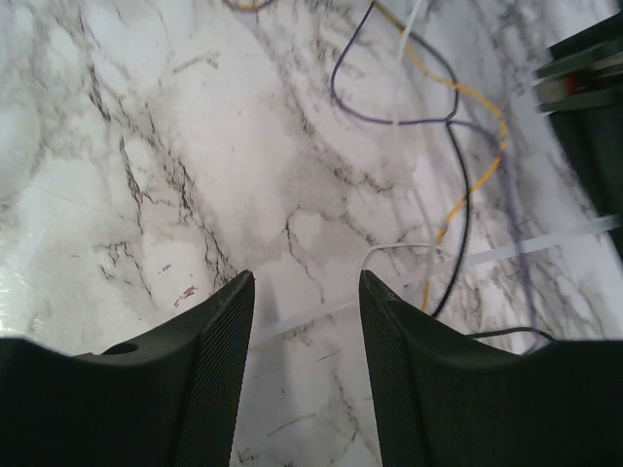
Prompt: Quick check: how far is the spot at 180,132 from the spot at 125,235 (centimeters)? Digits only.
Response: 5.8

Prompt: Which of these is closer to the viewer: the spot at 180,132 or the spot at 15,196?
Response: spot at 15,196

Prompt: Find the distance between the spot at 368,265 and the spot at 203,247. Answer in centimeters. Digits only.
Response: 8.5

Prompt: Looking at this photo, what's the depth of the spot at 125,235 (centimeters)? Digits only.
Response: 16.6

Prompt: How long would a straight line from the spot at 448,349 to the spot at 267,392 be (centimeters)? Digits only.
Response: 11.4

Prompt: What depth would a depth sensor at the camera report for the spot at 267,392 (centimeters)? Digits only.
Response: 16.8

